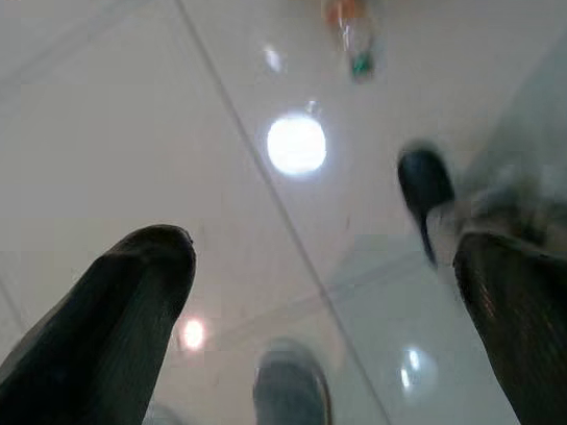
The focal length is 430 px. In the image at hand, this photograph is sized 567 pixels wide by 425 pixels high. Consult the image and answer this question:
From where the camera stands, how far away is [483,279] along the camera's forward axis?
89mm

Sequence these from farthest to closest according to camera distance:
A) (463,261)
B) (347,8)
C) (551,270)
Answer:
(347,8) → (463,261) → (551,270)

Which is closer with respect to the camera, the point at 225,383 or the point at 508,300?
the point at 508,300

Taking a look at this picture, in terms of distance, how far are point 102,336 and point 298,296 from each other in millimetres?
658

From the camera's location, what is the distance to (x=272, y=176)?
27.01 inches

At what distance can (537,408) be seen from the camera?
0.235 ft

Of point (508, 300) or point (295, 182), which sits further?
point (295, 182)

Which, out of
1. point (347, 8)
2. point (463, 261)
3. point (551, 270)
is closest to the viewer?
point (551, 270)

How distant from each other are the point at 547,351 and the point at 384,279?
0.617 metres

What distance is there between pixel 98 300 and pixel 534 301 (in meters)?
0.072

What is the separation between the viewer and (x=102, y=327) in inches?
2.55

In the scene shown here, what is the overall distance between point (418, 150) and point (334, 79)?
0.539ft

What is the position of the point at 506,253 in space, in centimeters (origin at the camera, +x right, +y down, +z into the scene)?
(4.4, 0.8, 8.4)

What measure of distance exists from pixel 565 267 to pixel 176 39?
710 millimetres

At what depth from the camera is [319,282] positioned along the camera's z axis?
697 millimetres

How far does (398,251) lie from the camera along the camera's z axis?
25.76 inches

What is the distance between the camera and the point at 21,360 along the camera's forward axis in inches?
2.38

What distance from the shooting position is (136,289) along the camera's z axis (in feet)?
0.240

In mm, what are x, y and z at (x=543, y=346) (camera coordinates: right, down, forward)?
(42, 22, 69)

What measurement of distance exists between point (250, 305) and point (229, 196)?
19.0 cm

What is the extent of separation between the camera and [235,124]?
27.01 inches

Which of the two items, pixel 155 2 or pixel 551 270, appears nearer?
pixel 551 270

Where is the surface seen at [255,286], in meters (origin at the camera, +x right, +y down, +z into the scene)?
(-0.046, 0.125, 0.723)
